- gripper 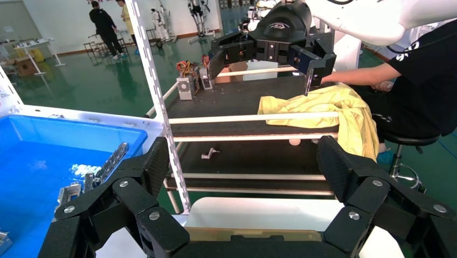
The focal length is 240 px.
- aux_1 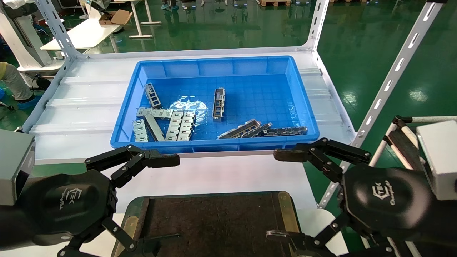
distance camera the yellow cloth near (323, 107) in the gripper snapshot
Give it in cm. 110.0 centimeters
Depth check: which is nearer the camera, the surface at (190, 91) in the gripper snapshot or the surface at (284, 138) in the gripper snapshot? The surface at (284, 138) in the gripper snapshot
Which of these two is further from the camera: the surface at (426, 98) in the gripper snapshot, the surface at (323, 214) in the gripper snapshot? The surface at (426, 98) in the gripper snapshot
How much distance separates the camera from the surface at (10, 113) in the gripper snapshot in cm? 65.7 centimeters
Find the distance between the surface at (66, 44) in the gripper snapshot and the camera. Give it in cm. 599.1 centimeters
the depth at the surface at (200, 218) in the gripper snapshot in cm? 74.7 centimeters
